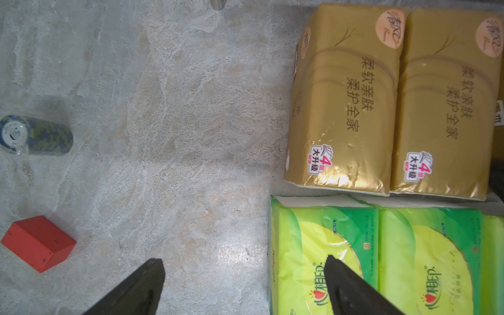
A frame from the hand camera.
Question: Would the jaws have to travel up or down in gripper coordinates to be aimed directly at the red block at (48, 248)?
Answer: To aim directly at the red block at (48, 248), the end effector must shift, in its own frame, down.

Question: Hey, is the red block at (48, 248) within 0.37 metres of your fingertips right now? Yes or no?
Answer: Yes.

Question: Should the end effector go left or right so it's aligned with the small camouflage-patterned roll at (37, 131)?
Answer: Left for the small camouflage-patterned roll at (37, 131).

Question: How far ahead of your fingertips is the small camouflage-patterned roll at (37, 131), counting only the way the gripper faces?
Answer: 4.7 inches ahead.

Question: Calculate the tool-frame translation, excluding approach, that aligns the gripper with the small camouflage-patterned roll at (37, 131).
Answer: It's 8.7 inches to the left and 1.3 inches up in the gripper's frame.

